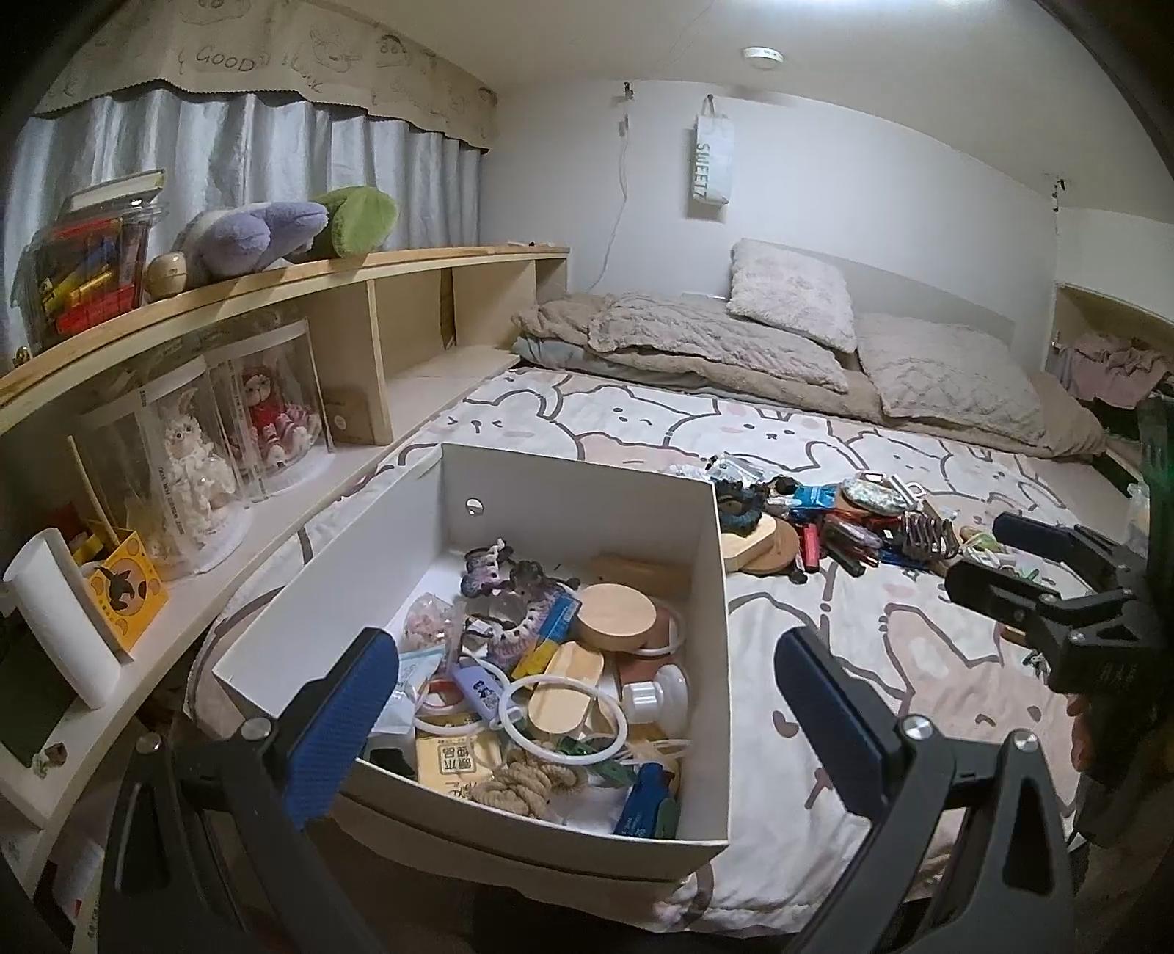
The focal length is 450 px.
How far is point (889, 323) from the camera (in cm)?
105.5
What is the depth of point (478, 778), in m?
0.229
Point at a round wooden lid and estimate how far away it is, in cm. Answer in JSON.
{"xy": [614, 616], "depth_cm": 34.6}
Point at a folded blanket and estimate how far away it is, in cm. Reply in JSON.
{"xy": [772, 337], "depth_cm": 104.2}
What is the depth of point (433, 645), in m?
0.316
